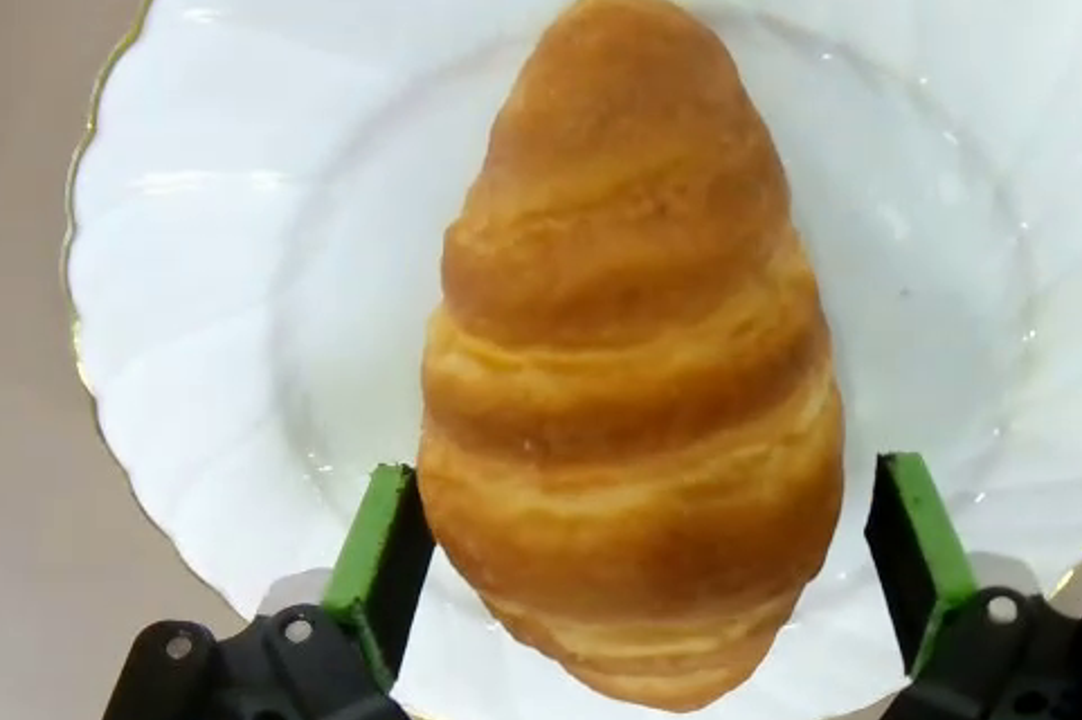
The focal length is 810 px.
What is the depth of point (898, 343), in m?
0.137
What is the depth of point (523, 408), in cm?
10.5
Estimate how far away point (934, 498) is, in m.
0.120
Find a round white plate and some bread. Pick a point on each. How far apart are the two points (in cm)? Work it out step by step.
Round white plate: at (968, 82), depth ≈ 11.1 cm
Bread: at (628, 460), depth ≈ 10.2 cm
Gap in the image plane ≈ 7.2 cm
Depth gap = 11.1 − 10.2 = 0.9 cm
Total distance = √(gap in the image plane² + depth gap²) = √(7.2² + 0.9²) = 7.3 cm
